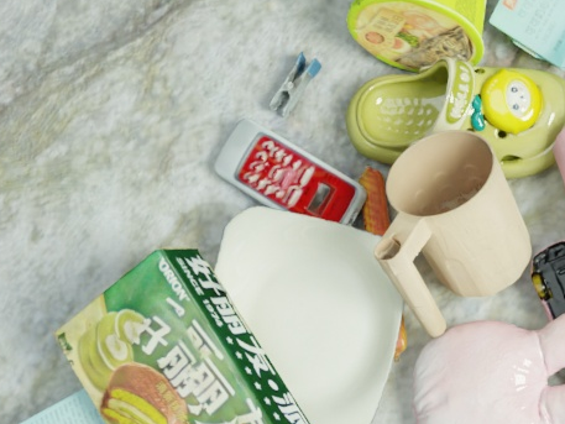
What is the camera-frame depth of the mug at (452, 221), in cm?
83.9
